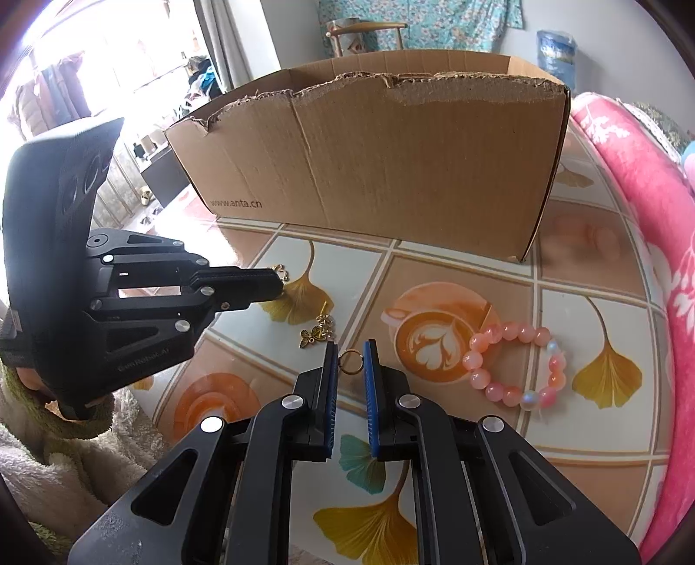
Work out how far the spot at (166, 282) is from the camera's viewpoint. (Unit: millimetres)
135 mm.
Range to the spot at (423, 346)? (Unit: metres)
It's about 0.129 m away.
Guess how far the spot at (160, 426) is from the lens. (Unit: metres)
Roughly 0.119 m.
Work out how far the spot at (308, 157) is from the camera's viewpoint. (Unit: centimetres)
Approximately 14.6 cm.
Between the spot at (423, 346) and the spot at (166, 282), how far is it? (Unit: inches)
Around 6.1 in.
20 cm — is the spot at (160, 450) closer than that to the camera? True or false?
True.
